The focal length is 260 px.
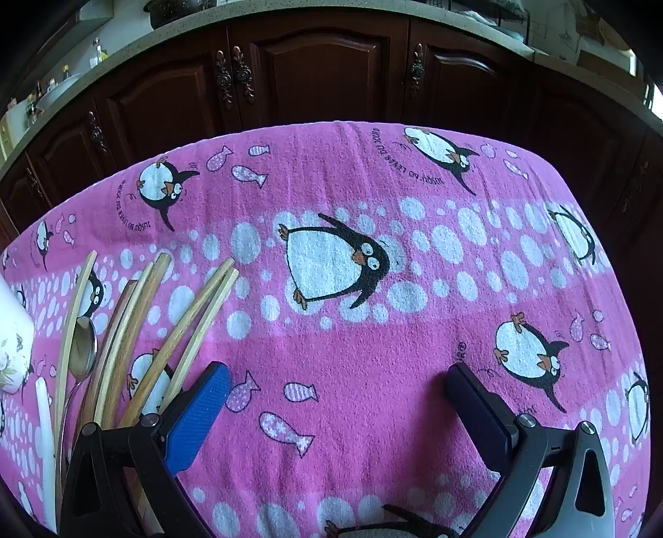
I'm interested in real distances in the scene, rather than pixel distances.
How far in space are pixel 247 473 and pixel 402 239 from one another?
133mm

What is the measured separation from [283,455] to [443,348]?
0.08m

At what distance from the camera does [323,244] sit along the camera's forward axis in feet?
0.43

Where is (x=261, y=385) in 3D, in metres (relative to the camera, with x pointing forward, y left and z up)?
(0.102, 0.031, -0.039)

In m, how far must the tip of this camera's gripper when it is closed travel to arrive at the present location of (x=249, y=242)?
0.08

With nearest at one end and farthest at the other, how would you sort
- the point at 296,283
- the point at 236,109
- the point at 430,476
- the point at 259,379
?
the point at 430,476 < the point at 259,379 < the point at 296,283 < the point at 236,109

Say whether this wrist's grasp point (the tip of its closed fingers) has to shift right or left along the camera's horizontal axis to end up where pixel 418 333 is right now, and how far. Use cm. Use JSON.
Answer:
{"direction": "right", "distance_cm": 3.8}

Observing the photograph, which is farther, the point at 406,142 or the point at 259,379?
the point at 406,142

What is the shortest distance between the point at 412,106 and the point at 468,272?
60.0 centimetres

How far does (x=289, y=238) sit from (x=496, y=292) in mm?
117

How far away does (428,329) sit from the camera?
0.11 meters

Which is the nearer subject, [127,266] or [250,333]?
[250,333]

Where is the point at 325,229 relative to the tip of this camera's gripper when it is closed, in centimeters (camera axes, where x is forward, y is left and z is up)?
(0.5, 0.5, 7.1)

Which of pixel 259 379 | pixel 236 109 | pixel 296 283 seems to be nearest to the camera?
pixel 259 379

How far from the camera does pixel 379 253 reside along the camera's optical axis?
0.13 meters

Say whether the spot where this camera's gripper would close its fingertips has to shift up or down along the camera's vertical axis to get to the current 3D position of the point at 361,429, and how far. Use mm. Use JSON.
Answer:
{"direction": "down", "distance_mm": 17}

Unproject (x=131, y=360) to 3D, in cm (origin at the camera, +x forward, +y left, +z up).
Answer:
(10.4, 11.0, -3.6)

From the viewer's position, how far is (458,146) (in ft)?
0.47

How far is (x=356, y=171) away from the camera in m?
0.14

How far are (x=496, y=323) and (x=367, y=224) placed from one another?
0.09 meters

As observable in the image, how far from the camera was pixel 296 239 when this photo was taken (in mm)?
134

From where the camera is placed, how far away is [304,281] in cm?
12.6

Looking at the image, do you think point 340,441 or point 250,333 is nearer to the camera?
point 340,441

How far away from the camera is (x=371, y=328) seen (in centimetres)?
11.5

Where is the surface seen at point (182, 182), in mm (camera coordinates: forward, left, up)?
(136, 101, 74)

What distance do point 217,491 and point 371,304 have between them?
0.11 metres

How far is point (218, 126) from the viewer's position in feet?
1.55
